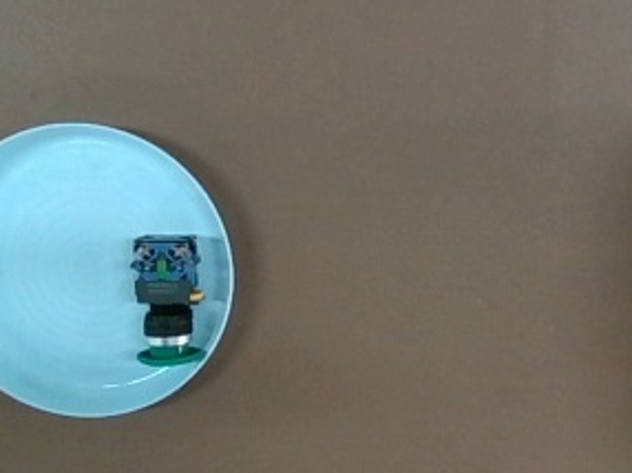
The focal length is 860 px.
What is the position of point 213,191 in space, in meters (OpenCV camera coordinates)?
(-0.063, -0.028, 0.549)

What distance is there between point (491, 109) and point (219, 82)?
0.551 feet

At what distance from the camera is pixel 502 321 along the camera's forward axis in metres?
0.54

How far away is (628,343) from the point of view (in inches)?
21.19

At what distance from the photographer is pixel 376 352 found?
0.56 m

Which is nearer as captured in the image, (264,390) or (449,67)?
(449,67)

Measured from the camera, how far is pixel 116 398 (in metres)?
0.56

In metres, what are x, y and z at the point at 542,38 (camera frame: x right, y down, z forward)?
(0.139, -0.122, 0.513)

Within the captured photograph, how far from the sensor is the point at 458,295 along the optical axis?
544mm

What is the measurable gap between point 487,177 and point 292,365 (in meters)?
0.17

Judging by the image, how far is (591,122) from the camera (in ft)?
1.70

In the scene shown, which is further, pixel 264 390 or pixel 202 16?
pixel 264 390

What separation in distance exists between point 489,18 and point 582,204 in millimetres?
130

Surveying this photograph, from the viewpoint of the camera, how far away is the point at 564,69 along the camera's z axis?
51.5cm

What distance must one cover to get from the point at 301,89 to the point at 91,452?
0.900 ft

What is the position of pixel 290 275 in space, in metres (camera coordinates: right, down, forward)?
(-0.015, 0.025, 0.552)

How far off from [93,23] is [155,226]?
12.8 centimetres

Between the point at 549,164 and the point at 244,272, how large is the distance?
0.671 feet

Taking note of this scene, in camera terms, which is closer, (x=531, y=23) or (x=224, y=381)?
(x=531, y=23)

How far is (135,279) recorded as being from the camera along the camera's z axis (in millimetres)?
560

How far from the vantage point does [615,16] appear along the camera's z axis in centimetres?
50.7
